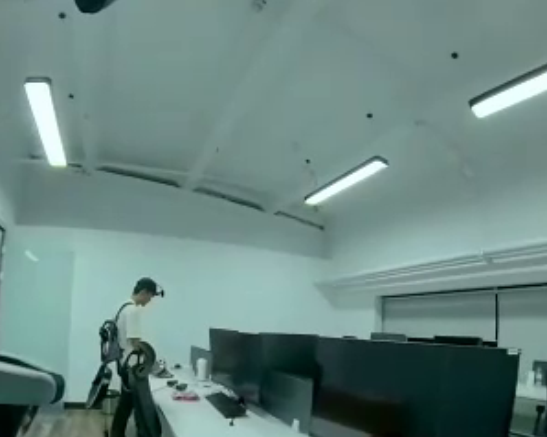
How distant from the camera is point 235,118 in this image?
10.063 ft

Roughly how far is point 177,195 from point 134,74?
6.399ft

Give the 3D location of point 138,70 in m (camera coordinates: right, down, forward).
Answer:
(-1.161, -1.526, 2.533)

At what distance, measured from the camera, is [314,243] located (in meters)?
5.305

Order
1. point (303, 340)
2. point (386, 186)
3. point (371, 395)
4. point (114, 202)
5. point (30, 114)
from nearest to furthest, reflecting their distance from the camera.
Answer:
1. point (371, 395)
2. point (303, 340)
3. point (30, 114)
4. point (114, 202)
5. point (386, 186)

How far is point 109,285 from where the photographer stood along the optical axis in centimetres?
304.9

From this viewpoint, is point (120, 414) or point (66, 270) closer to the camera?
point (120, 414)

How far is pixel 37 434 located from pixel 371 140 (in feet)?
16.428

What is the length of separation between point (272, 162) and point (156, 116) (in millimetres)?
1666

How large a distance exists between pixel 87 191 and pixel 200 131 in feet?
5.808

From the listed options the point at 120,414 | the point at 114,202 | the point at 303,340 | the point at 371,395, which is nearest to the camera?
the point at 371,395

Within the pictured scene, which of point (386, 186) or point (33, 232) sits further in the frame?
point (386, 186)

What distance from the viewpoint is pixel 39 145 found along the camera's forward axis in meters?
2.951

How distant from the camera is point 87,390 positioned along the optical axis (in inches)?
92.44

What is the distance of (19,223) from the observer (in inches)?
105.61

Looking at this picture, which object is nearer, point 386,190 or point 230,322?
point 230,322

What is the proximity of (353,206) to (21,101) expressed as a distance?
4965 millimetres

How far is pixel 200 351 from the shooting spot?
2.406 m

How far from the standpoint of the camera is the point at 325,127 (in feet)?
11.402

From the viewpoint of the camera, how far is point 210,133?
3547 mm

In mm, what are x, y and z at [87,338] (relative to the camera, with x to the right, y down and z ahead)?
(-2221, 1383, 2616)

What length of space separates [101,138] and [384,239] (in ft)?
13.874

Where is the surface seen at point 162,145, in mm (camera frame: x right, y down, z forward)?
(-1401, -1038, 3654)
